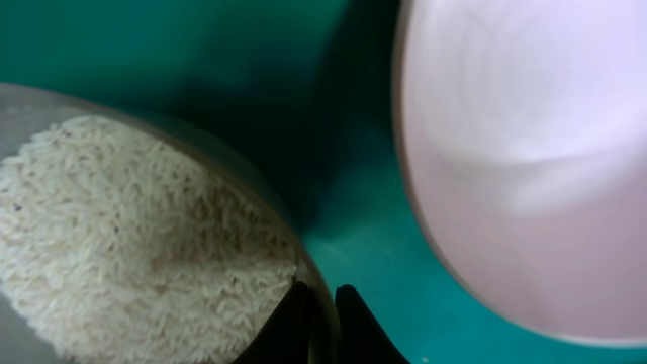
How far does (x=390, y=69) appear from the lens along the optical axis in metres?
0.100

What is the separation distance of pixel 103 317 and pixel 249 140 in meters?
0.081

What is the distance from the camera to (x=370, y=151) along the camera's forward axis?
109 millimetres

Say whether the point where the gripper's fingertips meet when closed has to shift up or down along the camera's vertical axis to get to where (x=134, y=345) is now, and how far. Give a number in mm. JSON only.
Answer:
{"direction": "down", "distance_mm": 25}

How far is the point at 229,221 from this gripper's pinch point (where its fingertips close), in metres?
0.036

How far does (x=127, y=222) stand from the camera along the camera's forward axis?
104 millimetres

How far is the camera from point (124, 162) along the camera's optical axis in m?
0.097

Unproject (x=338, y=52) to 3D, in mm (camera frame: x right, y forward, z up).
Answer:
(4, 98, 39)

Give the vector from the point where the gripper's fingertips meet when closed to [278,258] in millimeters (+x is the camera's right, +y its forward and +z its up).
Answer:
(-14, 8, 10)

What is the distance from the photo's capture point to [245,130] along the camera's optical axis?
0.344 feet

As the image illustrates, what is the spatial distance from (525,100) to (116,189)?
128 mm

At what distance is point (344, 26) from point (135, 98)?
0.067m

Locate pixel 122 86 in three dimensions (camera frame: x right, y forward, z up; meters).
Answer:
(-0.061, 0.098, 0.029)

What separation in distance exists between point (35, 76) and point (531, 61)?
14.5 centimetres

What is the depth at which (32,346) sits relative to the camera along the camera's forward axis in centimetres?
11.0

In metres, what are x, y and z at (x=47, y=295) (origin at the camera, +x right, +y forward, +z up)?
(-0.094, 0.110, -0.038)

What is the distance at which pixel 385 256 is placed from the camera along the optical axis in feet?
0.405

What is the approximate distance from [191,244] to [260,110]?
48 millimetres

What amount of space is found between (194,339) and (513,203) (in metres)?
0.117

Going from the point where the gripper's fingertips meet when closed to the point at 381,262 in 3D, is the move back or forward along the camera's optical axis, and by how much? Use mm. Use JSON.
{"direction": "forward", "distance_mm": 29}

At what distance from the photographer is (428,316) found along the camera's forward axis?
0.443 ft

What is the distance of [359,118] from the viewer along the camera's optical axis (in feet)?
0.345
